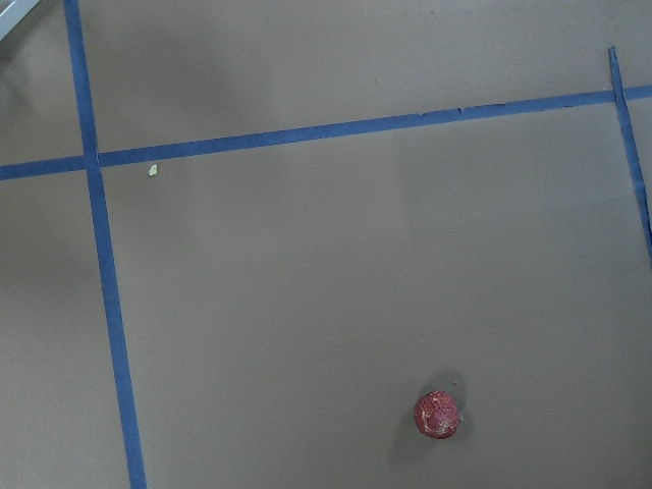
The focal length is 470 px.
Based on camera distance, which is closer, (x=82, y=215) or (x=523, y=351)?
(x=82, y=215)

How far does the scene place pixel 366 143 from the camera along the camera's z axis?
34.4cm

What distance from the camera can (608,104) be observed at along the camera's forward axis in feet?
1.220

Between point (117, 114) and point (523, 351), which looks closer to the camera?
point (117, 114)

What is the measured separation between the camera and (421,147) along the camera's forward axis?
34.9cm

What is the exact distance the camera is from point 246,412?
0.319 meters

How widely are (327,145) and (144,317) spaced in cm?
17.3

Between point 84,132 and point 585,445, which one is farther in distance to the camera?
point 585,445

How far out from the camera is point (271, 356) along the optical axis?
0.324 metres

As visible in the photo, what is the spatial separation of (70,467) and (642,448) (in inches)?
15.93

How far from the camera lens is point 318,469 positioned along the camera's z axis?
32.2 cm

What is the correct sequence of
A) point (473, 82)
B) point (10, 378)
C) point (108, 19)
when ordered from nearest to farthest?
1. point (10, 378)
2. point (108, 19)
3. point (473, 82)

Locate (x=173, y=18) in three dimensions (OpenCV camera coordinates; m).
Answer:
(-0.108, -0.161, 0.333)

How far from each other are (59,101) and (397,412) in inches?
12.38

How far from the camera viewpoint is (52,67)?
1.050 ft

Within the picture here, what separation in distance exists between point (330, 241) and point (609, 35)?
0.282 m

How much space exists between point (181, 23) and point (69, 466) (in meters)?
0.306

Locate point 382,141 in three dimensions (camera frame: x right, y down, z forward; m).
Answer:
(0.041, -0.078, 0.346)

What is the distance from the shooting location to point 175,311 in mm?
318

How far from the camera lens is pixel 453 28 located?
36.0 centimetres

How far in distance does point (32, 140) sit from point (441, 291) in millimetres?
299

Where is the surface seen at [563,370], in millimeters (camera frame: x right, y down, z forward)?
(176, 91, 350)

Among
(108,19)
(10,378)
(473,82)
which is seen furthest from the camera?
(473,82)
